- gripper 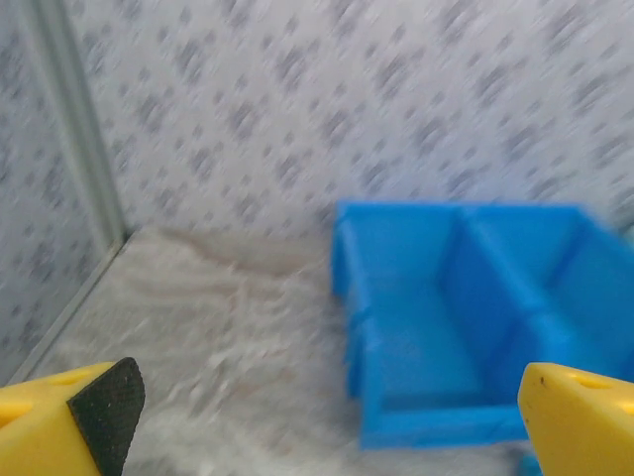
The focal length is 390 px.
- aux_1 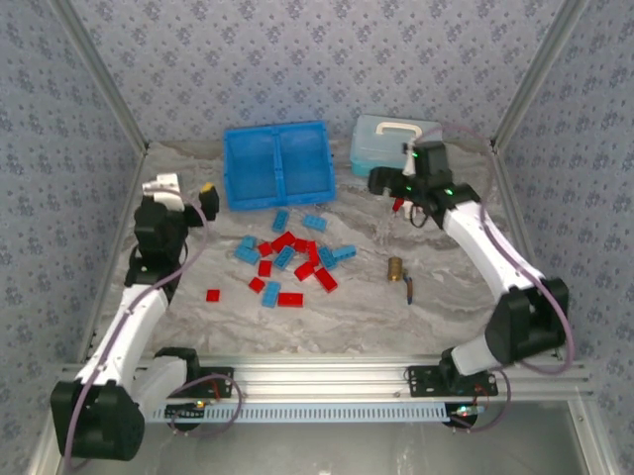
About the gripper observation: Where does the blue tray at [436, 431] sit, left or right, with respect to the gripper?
right

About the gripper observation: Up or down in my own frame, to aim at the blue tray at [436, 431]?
down

